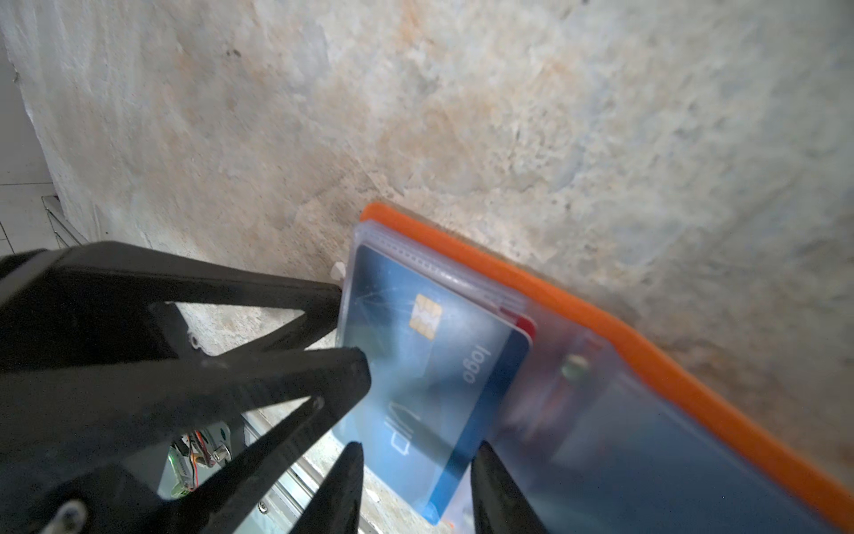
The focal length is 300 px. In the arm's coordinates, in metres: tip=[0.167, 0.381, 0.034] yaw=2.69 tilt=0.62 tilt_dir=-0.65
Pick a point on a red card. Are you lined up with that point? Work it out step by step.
Red card: pixel (528, 325)
Going straight down, the gripper lands at: (419, 445)
Gap right in the picture ≈ 0.027 m
Gap up in the picture ≈ 0.048 m
Picture right, in the arm's axes = (cos(yaw), sin(yaw)) = (cos(2.69), sin(2.69)) = (-0.900, 0.436)
Picture up, in the arm's axes = (-sin(yaw), cos(yaw)) = (-0.436, -0.900)
Move = gap right * picture right + gap up * picture up = 0.027 * (-0.900, 0.436) + 0.048 * (-0.436, -0.900) = (-0.045, -0.031) m
New position = tip + move = (0.167, 0.381) + (-0.045, -0.031) = (0.122, 0.350) m
Distance to move = sqrt((-0.045)^2 + (-0.031)^2) = 0.055 m
Lined up (within 0.02 m)? 0.055 >= 0.02, so no
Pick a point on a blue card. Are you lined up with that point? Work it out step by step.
Blue card: pixel (429, 370)
Going straight down, the gripper lands at: (419, 445)
Gap right in the picture ≈ 0.003 m
Gap up in the picture ≈ 0.028 m
Picture right, in the arm's axes = (cos(yaw), sin(yaw)) = (cos(2.69), sin(2.69)) = (-0.900, 0.436)
Picture up, in the arm's axes = (-sin(yaw), cos(yaw)) = (-0.436, -0.900)
Move = gap right * picture right + gap up * picture up = 0.003 * (-0.900, 0.436) + 0.028 * (-0.436, -0.900) = (-0.015, -0.024) m
New position = tip + move = (0.167, 0.381) + (-0.015, -0.024) = (0.152, 0.357) m
Distance to move = sqrt((-0.015)^2 + (-0.024)^2) = 0.028 m
Lined up (within 0.02 m)? 0.028 >= 0.02, so no
